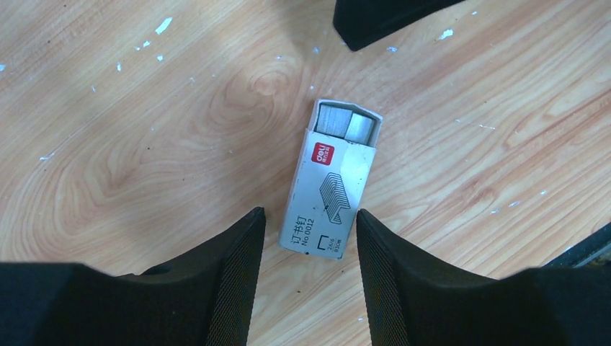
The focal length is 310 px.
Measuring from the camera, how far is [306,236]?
0.457ft

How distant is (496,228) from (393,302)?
0.117m

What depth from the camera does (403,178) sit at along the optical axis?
0.508 ft

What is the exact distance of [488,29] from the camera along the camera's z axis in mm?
143

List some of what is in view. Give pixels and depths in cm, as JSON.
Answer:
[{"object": "staple box", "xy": [328, 192], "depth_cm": 13.5}]

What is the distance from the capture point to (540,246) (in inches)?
6.69

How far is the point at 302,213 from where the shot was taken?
13.7cm

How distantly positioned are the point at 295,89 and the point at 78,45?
0.307 ft

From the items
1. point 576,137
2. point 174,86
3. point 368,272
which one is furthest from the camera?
point 576,137

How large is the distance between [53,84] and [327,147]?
0.397 feet

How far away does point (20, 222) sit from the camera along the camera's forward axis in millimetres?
144

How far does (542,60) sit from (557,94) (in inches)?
0.76

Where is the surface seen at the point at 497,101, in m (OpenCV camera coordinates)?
(0.091, -0.036, 0.151)

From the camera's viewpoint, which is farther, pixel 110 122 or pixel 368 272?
pixel 110 122

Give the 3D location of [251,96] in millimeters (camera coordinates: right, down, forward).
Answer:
(-27, -36, 141)

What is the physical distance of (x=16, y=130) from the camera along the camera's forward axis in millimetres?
135

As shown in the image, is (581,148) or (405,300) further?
(581,148)

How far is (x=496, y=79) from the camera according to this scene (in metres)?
0.148
